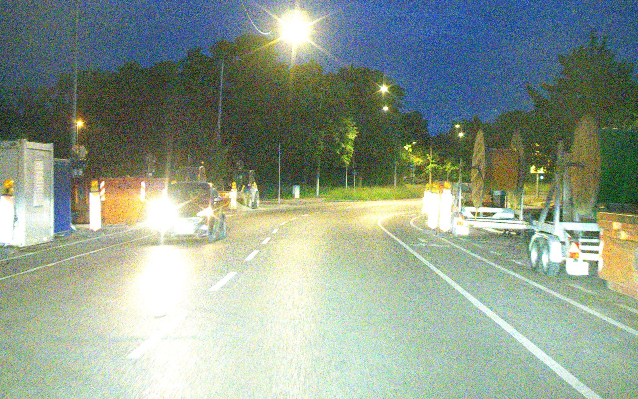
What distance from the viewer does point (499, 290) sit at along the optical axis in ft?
53.3

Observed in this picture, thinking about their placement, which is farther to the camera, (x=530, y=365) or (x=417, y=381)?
(x=530, y=365)

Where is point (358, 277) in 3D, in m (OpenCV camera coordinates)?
(0.64, 1.26, 17.56)

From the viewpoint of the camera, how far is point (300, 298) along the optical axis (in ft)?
48.0

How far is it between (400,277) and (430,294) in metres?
2.45

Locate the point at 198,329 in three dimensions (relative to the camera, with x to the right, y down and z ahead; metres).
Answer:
(-1.22, 1.37, 11.73)

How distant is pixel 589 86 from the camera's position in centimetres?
6826

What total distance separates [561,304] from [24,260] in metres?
10.8

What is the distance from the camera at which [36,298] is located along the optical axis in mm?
14895

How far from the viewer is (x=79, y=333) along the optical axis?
11.5 meters

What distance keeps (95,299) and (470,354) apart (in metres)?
5.98

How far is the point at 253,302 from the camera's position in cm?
1417

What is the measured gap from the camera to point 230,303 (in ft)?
46.2

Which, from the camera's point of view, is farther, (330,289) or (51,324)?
(330,289)

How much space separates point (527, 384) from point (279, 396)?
1.97 meters

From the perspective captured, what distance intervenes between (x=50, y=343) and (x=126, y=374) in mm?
2042

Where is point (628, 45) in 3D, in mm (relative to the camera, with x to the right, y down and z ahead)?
(18196, -8715, 66545)

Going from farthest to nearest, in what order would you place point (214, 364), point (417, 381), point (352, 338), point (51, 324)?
1. point (51, 324)
2. point (352, 338)
3. point (214, 364)
4. point (417, 381)

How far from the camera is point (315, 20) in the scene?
167 ft

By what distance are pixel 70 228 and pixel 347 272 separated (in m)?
15.7

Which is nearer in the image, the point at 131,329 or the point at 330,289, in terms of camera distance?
the point at 131,329

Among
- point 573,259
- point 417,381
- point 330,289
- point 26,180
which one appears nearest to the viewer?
point 417,381

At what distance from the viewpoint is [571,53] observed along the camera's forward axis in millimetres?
68716
